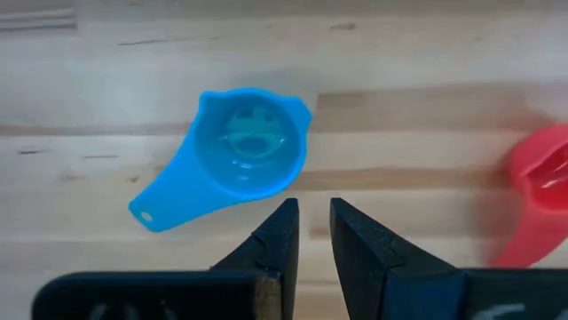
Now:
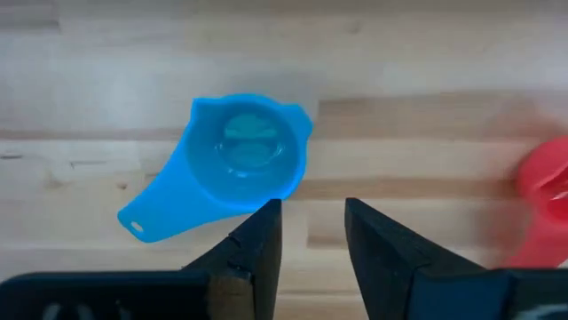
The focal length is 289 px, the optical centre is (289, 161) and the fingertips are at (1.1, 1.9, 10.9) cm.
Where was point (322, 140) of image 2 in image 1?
[321, 132]
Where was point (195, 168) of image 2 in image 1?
[202, 159]
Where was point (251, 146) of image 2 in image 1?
[254, 138]
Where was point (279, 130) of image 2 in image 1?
[280, 122]
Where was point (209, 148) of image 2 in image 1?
[214, 141]
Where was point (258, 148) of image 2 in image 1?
[261, 141]
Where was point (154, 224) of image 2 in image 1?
[163, 214]
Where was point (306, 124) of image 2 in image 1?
[306, 117]
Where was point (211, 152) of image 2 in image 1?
[216, 144]
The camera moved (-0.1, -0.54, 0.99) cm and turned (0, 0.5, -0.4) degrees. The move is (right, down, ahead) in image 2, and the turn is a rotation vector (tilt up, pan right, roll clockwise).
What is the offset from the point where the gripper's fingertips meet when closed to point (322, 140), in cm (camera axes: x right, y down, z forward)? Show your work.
In image 1: (321, 132)
Lens distortion: small
Without the rotation = (321, 132) rotated by (0, -0.5, 0.4) degrees = (319, 132)
Disparity in y = 132 − 140 = -8 px, too small to triangulate
Depth ≈ 18.6 cm
Right of the camera = (x − centre x) × depth / focal length = (322 − 289) × 18.6 / 289 = 2.1 cm
Down from the camera = (y − centre y) × depth / focal length = (140 − 161) × 18.6 / 289 = -1.4 cm
Offset = (right, down, depth) − fingertips = (2.1, -1.4, 18.6) − (1.1, 1.9, 10.9) = (1.0, -3.3, 7.7) cm
Between the fingers? no
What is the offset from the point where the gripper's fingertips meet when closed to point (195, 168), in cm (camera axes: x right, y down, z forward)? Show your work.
In image 1: (202, 159)
Lens distortion: small
Without the rotation = (202, 159) rotated by (0, -0.5, 0.4) degrees = (199, 158)
Disparity in y = 158 − 168 = -10 px
Pixels from centre = 158 − 161 = -3 px
Depth = (focal length × move down − pixels from centre × move ahead) / disparity = (289 × (-0.54) − (-3) × 0.99) / (-10) = (-156.06 − (-2.97)) / (-10) = -153.09 / (-10) = 15.3 cm
Right of the camera = (x − centre x) × depth / focal length = (195 − 289) × 15.3 / 289 = -5.0 cm
Down from the camera = (y − centre y) × depth / focal length = (168 − 161) × 15.3 / 289 = 0.4 cm
Offset = (right, down, depth) − fingertips = (-5.0, 0.4, 15.3) − (1.1, 1.9, 10.9) = (-6.1, -1.5, 4.4) cm
Between the fingers? no
